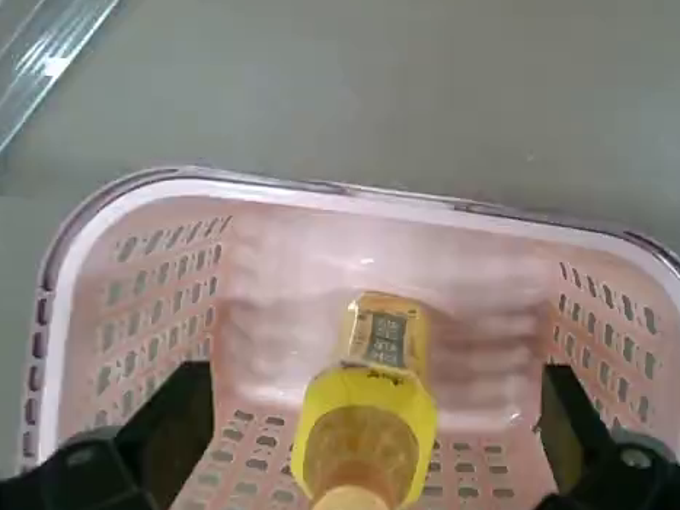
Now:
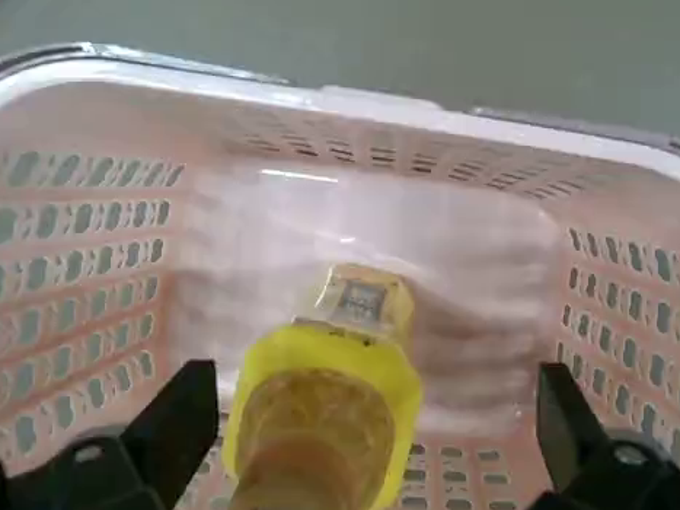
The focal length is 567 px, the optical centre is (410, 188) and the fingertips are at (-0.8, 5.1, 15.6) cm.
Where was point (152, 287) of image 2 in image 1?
[210, 316]
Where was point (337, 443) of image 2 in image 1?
[379, 462]
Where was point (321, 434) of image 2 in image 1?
[367, 457]
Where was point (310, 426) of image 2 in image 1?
[360, 451]
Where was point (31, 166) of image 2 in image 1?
[132, 246]
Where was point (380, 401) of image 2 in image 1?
[408, 428]
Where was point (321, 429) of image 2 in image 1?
[367, 453]
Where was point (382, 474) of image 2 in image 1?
[410, 479]
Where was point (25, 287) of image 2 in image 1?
[127, 335]
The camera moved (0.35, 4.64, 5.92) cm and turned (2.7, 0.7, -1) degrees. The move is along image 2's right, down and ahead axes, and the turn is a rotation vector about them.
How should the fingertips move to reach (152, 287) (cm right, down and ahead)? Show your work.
Same point in image 1: (210, 316)
Lens distortion: small
With the camera's turn undone = (210, 316) rotated by (-2.7, -0.7, 1) degrees = (197, 341)
Disparity in y = 341 - 287 = 54 px
Pixels from centre = 341 - 188 = 153 px
Depth = (focal length * move down - pixels from centre * move ahead) / disparity = (567 * 4.64 - 153 * 5.92) / 54 = (2630.88 - 905.76) / 54 = 1725.12 / 54 = 31.9 cm
Right of the camera = (x - centre x) * depth / focal length = (152 - 410) * 31.9 / 567 = -14.5 cm
Down from the camera = (y - centre y) * depth / focal length = (287 - 188) * 31.9 / 567 = 5.6 cm
Offset = (right, down, depth) - fingertips = (-14.5, 5.6, 31.9) - (-0.8, 5.1, 15.6) = (-13.7, 0.5, 16.3) cm
Between the fingers? no
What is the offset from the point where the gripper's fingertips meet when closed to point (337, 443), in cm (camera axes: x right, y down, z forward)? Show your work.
Same point in image 1: (379, 462)
Lens distortion: small
With the camera's turn undone = (379, 462) rotated by (-2.7, -0.7, 1) degrees = (366, 495)
Disparity in y = 495 - 443 = 52 px
Pixels from centre = 495 - 188 = 307 px
Depth = (focal length * move down - pixels from centre * move ahead) / disparity = (567 * 4.64 - 307 * 5.92) / 52 = (2630.88 - 1817.44) / 52 = 813.44 / 52 = 15.6 cm
Right of the camera = (x - centre x) * depth / focal length = (337 - 410) * 15.6 / 567 = -2.0 cm
Down from the camera = (y - centre y) * depth / focal length = (443 - 188) * 15.6 / 567 = 7.0 cm
Offset = (right, down, depth) - fingertips = (-2.0, 7.0, 15.6) - (-0.8, 5.1, 15.6) = (-1.2, 1.9, 0.0) cm
Between the fingers? no
